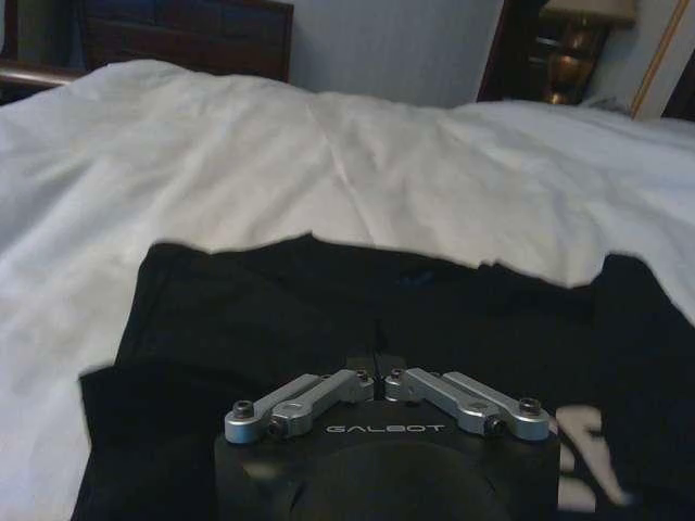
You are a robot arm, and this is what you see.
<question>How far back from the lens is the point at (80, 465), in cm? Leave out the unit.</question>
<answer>18</answer>
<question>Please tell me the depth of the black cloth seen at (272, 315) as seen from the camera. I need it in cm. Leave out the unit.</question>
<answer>28</answer>
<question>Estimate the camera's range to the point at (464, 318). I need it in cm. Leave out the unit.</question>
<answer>32</answer>
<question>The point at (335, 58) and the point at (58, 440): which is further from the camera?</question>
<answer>point at (335, 58)</answer>
